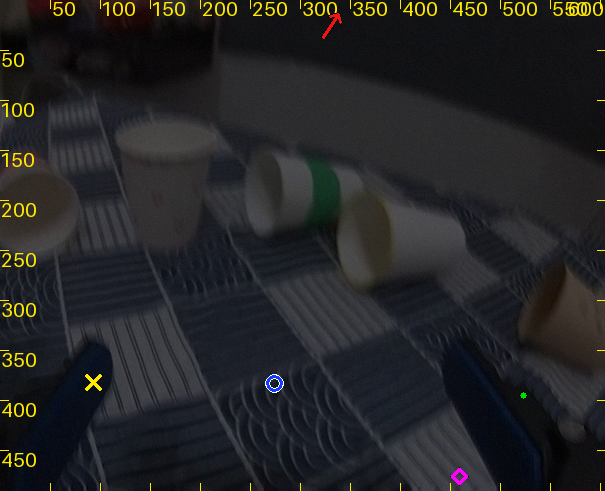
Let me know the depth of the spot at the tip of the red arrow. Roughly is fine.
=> ~906 millimetres
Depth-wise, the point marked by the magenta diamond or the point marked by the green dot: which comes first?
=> the point marked by the green dot
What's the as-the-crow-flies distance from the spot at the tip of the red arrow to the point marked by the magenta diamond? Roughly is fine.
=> ~999 millimetres
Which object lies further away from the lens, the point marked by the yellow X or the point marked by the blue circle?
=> the point marked by the blue circle
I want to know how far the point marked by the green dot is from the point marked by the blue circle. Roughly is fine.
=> ~174 millimetres
